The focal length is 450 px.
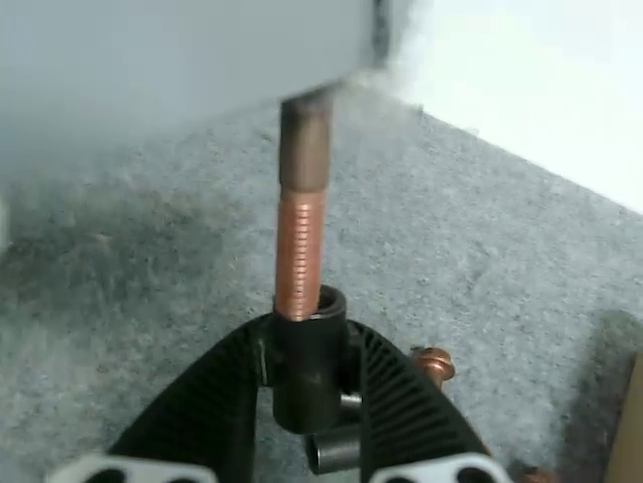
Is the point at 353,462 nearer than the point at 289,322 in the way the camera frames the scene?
No

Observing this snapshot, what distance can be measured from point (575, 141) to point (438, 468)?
0.407 meters

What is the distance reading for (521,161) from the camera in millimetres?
431

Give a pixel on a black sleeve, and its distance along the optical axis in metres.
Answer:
[306,361], 0.109 metres

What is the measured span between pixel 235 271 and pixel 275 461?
4.29 inches

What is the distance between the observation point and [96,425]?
0.607 feet

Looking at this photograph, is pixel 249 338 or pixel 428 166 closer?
pixel 249 338

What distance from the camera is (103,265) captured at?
0.810 ft

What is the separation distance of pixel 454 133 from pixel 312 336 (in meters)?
0.387

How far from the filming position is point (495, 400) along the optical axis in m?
0.228

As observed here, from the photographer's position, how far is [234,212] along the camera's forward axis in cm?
29.9

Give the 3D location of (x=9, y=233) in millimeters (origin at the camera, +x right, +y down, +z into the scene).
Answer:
(-179, -4, 251)

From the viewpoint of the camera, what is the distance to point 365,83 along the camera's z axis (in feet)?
1.633

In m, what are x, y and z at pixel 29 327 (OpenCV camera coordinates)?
(-0.142, 0.040, 0.212)

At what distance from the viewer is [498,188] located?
385 mm

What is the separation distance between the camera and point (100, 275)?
0.793 feet

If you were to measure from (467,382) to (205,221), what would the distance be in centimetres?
18.1

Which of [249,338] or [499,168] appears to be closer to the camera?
[249,338]
